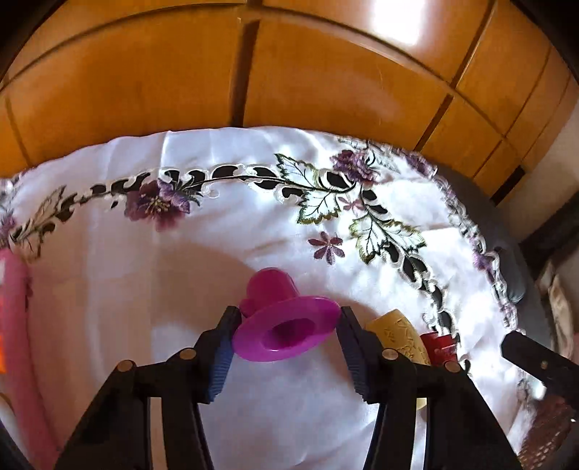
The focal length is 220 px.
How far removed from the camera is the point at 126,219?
139 mm

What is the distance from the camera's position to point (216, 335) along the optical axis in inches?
3.48

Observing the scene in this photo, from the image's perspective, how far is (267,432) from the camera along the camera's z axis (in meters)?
0.09

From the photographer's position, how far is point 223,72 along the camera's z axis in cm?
20.5

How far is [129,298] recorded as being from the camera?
0.368 ft

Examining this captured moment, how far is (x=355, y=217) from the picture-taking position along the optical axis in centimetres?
19.7

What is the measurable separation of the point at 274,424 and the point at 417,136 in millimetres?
518

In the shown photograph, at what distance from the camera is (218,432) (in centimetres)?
8.7

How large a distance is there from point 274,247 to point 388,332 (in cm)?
9.8

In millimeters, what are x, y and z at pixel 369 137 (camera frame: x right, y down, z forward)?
(152, -215, 355)

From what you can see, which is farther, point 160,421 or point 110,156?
point 110,156

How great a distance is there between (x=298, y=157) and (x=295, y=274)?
137mm

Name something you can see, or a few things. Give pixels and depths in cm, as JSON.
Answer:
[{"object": "white embroidered cloth", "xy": [145, 289], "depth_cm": 11.8}, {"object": "magenta flanged spool", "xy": [270, 289], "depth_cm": 11.7}]

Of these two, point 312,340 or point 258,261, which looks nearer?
point 312,340

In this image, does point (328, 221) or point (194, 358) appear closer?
point (194, 358)

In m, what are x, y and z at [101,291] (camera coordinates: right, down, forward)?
(-0.123, 0.026, 0.107)

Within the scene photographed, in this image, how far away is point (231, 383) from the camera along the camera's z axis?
0.11 meters

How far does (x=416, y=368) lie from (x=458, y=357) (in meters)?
0.15
